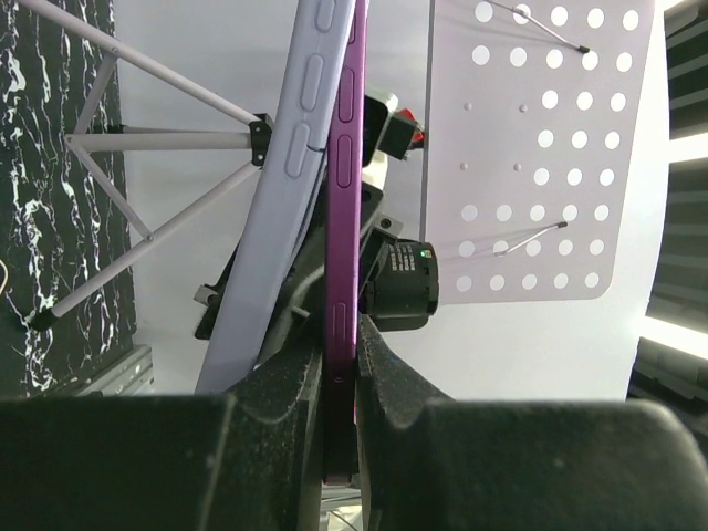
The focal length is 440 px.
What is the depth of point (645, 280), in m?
0.831
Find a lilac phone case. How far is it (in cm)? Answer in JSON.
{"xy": [345, 146], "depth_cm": 9.7}
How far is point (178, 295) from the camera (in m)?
0.776
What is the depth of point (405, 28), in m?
0.741
